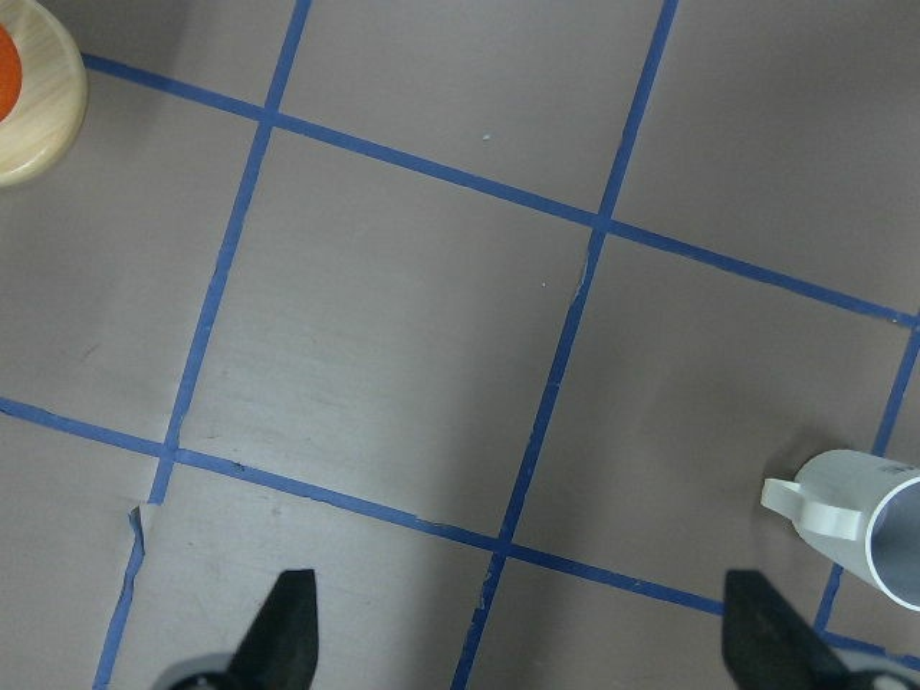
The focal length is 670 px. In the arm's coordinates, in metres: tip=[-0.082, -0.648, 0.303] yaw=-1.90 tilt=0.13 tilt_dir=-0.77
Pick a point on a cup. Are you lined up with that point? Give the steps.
Cup: pixel (851, 502)
Where the gripper would land: (461, 431)
Error right in the picture ≈ 0.234 m
Error up in the picture ≈ -0.041 m
Picture right, in the arm's axes = (cos(yaw), sin(yaw)) = (cos(-1.90), sin(-1.90)) = (-0.323, -0.946)
Picture up, in the arm's axes = (-sin(yaw), cos(yaw)) = (0.946, -0.323)
Move = error right × picture right + error up × picture up = 0.234 × (-0.323, -0.946) + (-0.041) × (0.946, -0.323) = (-0.114, -0.208) m
New position = tip + move = (-0.082, -0.648) + (-0.114, -0.208) = (-0.196, -0.856) m
Distance to move = √((-0.114)² + (-0.208)²) = 0.237 m
Lined up (within 0.02 m)? 0.237 ≥ 0.02, so no
